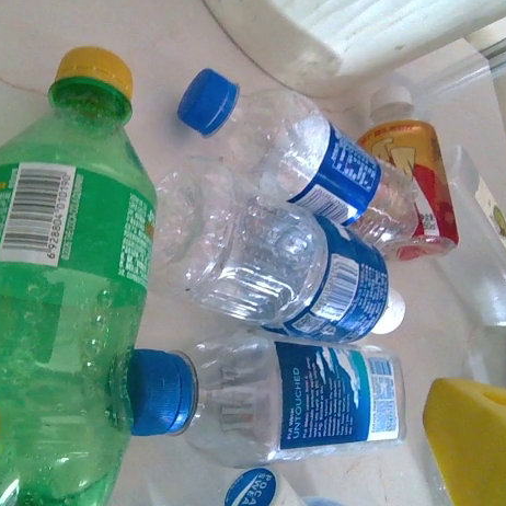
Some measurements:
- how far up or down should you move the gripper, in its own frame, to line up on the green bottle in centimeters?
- 0.4 centimeters up.
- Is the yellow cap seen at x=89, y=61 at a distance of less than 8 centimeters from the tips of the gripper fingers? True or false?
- False.
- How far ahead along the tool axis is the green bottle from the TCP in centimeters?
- 2.8 centimeters.
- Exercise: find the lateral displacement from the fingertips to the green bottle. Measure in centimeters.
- 4.3 centimeters left.
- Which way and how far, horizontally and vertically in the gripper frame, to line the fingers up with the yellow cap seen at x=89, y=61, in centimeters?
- 4.4 centimeters left and 6.3 centimeters up.
